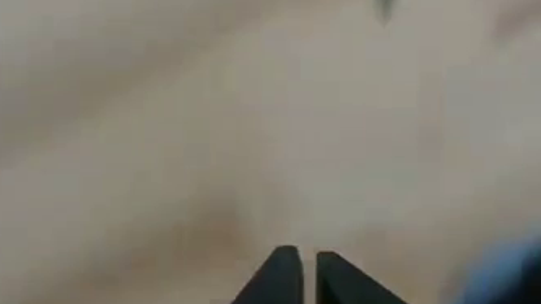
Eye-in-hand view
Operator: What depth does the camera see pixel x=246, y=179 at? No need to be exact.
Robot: roughly 22 cm
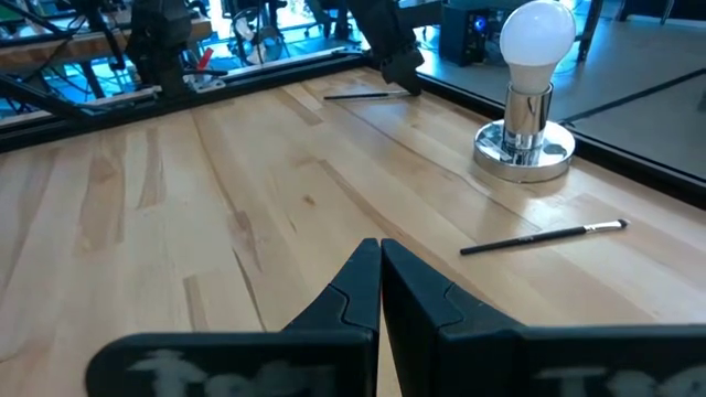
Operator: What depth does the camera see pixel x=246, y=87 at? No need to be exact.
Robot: roughly 64 cm
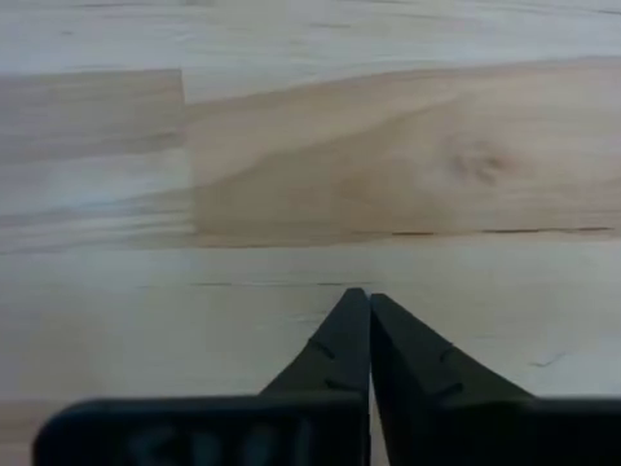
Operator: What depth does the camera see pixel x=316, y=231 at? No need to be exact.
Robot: roughly 11 cm
